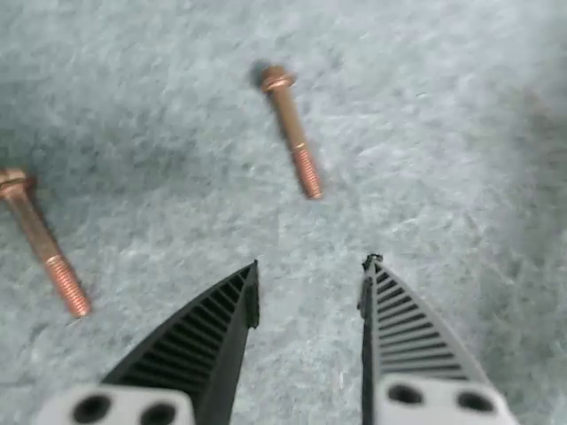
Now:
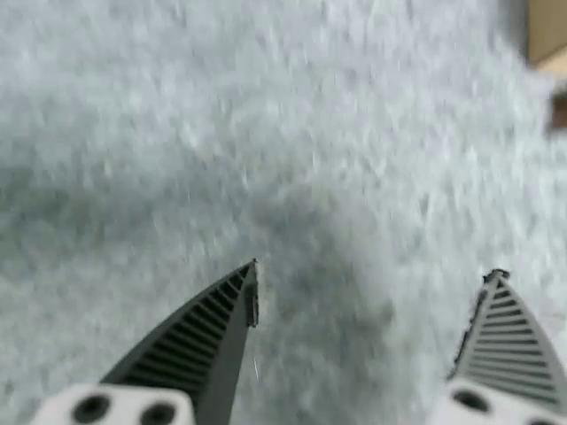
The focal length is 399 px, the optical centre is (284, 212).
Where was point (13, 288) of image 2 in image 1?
[147, 250]
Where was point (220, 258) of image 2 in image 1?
[327, 268]
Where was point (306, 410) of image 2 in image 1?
out of view
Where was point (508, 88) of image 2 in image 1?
out of view
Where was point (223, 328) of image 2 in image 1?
on the gripper
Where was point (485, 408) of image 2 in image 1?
on the gripper
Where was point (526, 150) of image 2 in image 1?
out of view
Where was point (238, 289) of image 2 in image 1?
on the gripper
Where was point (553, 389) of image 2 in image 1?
on the gripper
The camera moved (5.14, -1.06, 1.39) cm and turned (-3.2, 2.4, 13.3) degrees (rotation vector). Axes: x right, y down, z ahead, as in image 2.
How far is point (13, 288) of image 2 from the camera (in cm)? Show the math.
In image 1: (147, 250)
Lens distortion: small
With the camera's turn undone = (147, 250) rotated by (3.2, -2.4, -13.3) degrees = (139, 261)
Disparity in x = 139 - 13 = 126 px
Pixels from centre = 139 - 284 = -145 px
Depth = (focal length · move right - pixels from centre · move ahead) / disparity = (399 · 5.14 - (-145) · 1.39) / 126 = (2050.86 - (-201.55)) / 126 = 2252.41 / 126 = 17.9 cm
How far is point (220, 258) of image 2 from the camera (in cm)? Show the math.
In image 1: (327, 268)
Lens distortion: small
With the camera's turn undone = (327, 268) rotated by (3.2, -2.4, -13.3) degrees = (319, 236)
Disparity in x = 319 - 220 = 99 px
Pixels from centre = 319 - 284 = 35 px
Depth = (focal length · move right - pixels from centre · move ahead) / disparity = (399 · 5.14 - 35 · 1.39) / 99 = (2050.86 - 48.65) / 99 = 2002.21 / 99 = 20.2 cm
